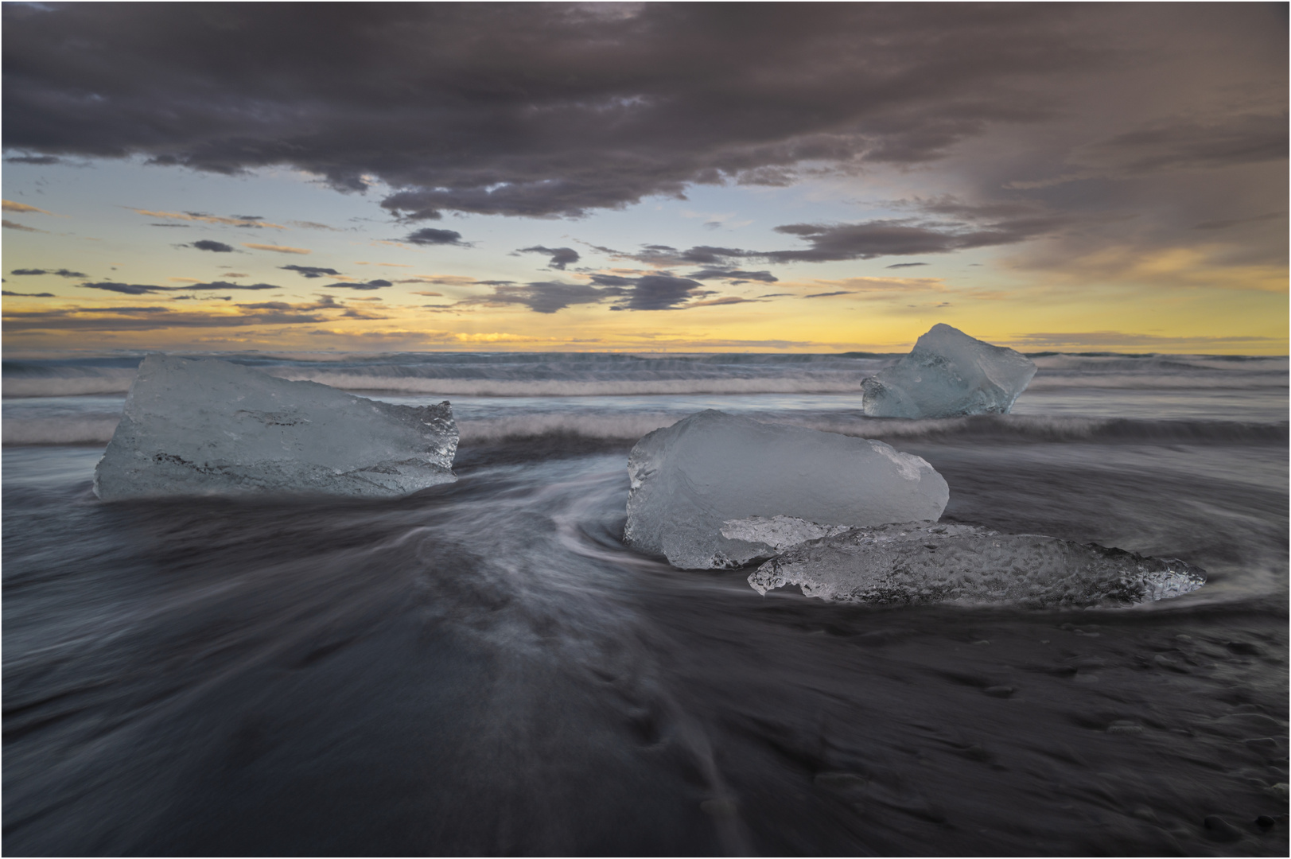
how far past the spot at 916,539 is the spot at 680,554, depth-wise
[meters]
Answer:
0.46
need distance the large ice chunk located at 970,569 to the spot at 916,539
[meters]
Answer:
0.20
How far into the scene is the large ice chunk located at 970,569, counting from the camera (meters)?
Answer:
2.44
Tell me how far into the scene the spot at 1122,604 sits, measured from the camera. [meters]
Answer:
2.41
